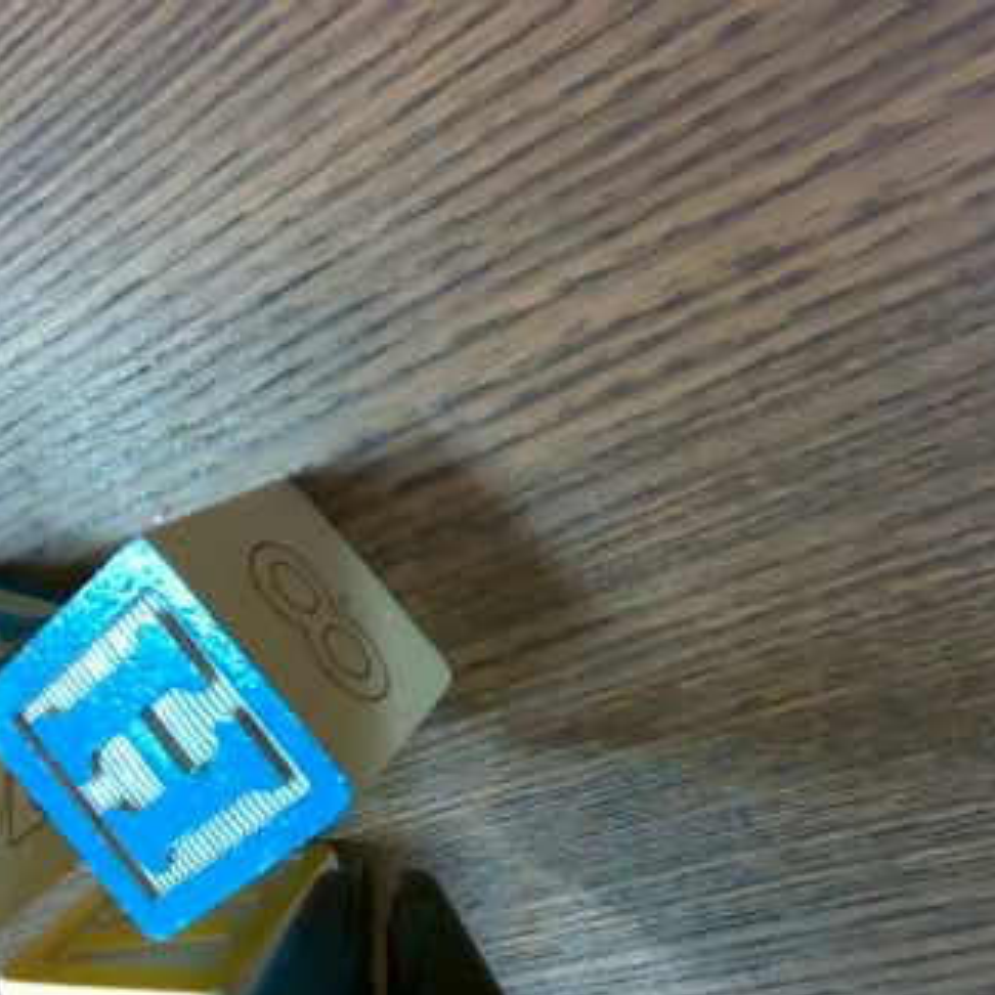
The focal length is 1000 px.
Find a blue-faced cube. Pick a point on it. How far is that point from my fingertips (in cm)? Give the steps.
Where the fingertips would meet: at (375, 917), depth: about 9.5 cm
Blue-faced cube: at (213, 701), depth: about 8.7 cm
Forward = object depth - fingertip depth = 8.7 - 9.5 = -0.8 cm
Right of the fingertips: about -1.4 cm
Down from the fingertips: about -2.2 cm
Distance = sqrt(forward^2 + right^2 + down^2) = sqrt((-0.8)^2 + (-1.4)^2 + (-2.2)^2) = 2.7 cm
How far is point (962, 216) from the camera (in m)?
0.083
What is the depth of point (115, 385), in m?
0.117
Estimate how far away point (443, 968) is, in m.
0.071
